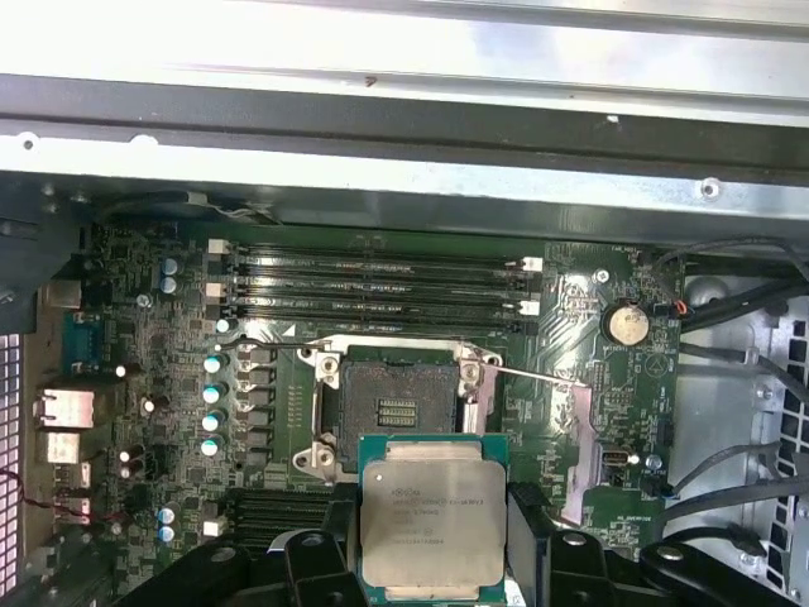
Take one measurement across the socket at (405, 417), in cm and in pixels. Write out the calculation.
Actual size: about 5.7 cm
Opposite edges: (342, 415), (455, 420)
Apparent size = sqrt((455 - 342)^2 + (420 - 415)^2) = 113 px
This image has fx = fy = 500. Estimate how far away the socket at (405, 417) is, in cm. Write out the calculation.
Depth = focal length * actual size / apparent size = 500 * 5.7 / 113 = 25.2 cm
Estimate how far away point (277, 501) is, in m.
0.254
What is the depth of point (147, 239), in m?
0.250
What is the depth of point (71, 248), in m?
0.202
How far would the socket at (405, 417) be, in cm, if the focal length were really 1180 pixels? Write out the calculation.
Depth = focal length * actual size / apparent size = 1180 * 5.7 / 113 = 59.5 cm
